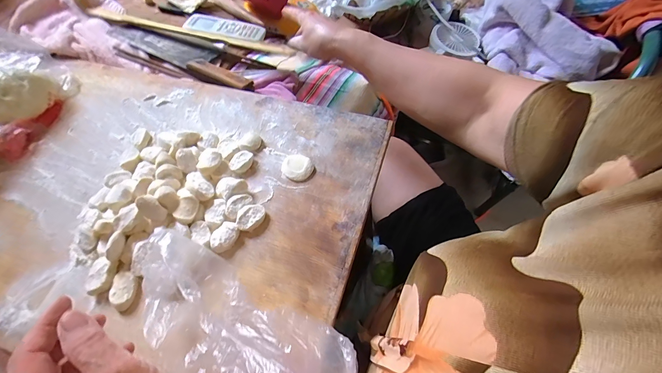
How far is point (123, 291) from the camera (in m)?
0.316
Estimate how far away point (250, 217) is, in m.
0.344
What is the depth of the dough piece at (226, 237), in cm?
33.9
